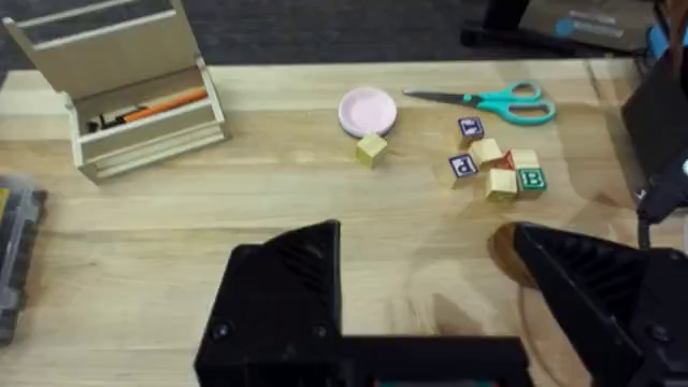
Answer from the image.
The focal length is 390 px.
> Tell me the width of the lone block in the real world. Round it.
4 centimetres, roughly.
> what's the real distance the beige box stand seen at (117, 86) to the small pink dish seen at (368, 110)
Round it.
~35 centimetres
